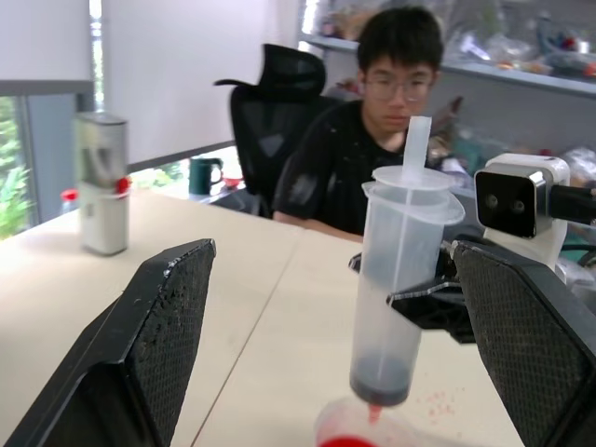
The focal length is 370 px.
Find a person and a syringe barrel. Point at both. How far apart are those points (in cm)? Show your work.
Person: at (372, 139), depth ≈ 88.0 cm
Syringe barrel: at (400, 270), depth ≈ 19.6 cm
Gap across the image ≈ 26.6 cm
Depth gap = 88.0 − 19.6 = 68.4 cm
Straight-line distance = √(gap across the image² + depth gap²) = √(26.6² + 68.4²) = 73.4 cm
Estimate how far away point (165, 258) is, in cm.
8.1
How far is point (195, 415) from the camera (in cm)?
33.3
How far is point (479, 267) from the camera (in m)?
0.09
